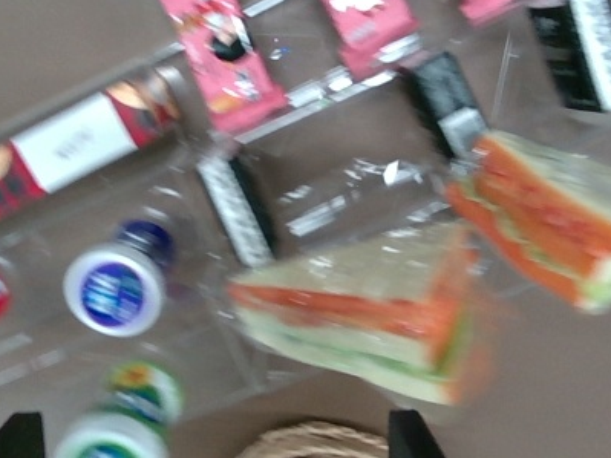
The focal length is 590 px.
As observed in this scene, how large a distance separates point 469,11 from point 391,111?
101 millimetres

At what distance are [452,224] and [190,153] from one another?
0.769 ft

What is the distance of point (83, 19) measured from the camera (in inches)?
18.61

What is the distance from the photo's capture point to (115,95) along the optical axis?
0.38 meters

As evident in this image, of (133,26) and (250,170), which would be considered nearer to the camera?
(250,170)

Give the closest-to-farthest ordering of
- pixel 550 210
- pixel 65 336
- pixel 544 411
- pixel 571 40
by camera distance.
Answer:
pixel 550 210 < pixel 571 40 < pixel 65 336 < pixel 544 411

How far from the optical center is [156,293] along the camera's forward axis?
36.0cm

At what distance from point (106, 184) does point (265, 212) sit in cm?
18.2

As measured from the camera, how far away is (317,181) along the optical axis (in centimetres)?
51.3

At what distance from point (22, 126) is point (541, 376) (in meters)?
0.52

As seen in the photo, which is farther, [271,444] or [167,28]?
[271,444]

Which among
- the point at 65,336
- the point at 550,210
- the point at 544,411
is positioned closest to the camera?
the point at 550,210

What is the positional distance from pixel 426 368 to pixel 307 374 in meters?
0.30

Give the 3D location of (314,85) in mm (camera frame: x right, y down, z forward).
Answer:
(7, -120, 491)

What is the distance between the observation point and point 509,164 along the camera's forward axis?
1.051 ft

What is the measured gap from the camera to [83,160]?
1.285 feet

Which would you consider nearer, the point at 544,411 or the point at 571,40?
the point at 571,40

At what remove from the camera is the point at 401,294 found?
0.29m

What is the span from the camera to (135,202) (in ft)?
1.65

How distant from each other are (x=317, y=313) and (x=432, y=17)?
0.28m

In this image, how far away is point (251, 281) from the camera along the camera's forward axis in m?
0.36

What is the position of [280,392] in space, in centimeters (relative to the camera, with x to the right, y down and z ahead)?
(-2.4, 15.7, 57.1)

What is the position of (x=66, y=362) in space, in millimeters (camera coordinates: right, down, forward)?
(-227, 126, 545)
